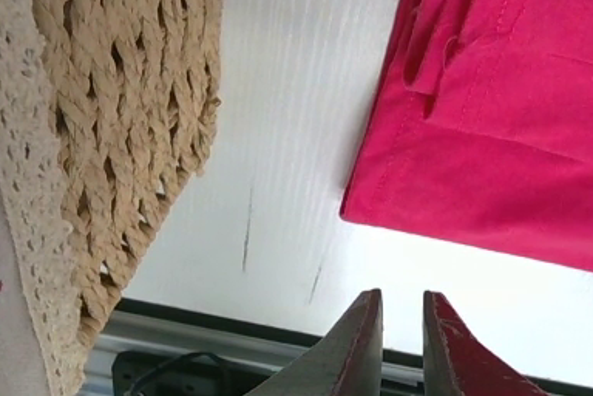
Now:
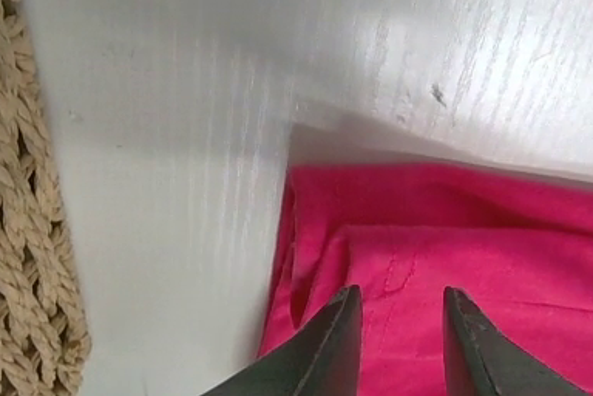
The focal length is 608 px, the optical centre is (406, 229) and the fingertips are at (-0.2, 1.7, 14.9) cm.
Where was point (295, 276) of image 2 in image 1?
[417, 25]
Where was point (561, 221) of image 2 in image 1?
out of view
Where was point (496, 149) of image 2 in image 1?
out of view
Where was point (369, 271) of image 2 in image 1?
[488, 1]
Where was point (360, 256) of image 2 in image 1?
out of view
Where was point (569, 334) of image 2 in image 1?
out of view
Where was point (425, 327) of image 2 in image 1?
[519, 98]
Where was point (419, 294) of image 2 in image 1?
[522, 48]
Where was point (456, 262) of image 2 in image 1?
[559, 6]
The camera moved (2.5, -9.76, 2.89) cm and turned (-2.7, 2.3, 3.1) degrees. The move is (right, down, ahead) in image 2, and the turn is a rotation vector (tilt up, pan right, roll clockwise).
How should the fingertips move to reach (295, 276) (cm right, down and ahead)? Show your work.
Same point in image 1: (417, 25)
Lens distortion: small
Without the rotation = (417, 25) rotated by (2.7, -2.3, -3.1) degrees = (381, -7)
Parallax in y = -7 − 276 = -283 px
Pixels from centre = -7 − 229 = -236 px
Depth = (focal length × move down − pixels from centre × move ahead) ÷ parallax = (608 × (-9.76) − (-236) × 2.89) ÷ (-283) = (-5934.08 − (-682.04)) ÷ (-283) = -5252.04 ÷ (-283) = 18.6 cm
Right of the camera = (x − centre x) × depth ÷ focal length = (295 − 406) × 18.6 ÷ 608 = -3.4 cm
Down from the camera = (y − centre y) × depth ÷ focal length = (276 − 229) × 18.6 ÷ 608 = 1.4 cm
Offset = (right, down, depth) − fingertips = (-3.4, 1.4, 18.6) − (-0.2, 1.7, 14.9) = (-3.2, -0.3, 3.7) cm
Between the fingers? no
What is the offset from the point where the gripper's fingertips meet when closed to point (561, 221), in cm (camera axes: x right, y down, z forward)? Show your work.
Same point in image 1: out of view, so can't triangulate
Depth by eye ≈ 19.1 cm
Right of the camera = (x − centre x) × depth ÷ focal length = (561 − 406) × 19.1 ÷ 608 = 4.9 cm
Down from the camera = (y − centre y) × depth ÷ focal length = (221 − 229) × 19.1 ÷ 608 = -0.3 cm
Offset = (right, down, depth) − fingertips = (4.9, -0.3, 19.1) − (-0.2, 1.7, 14.9) = (5.1, -2.0, 4.2) cm
Between the fingers? no
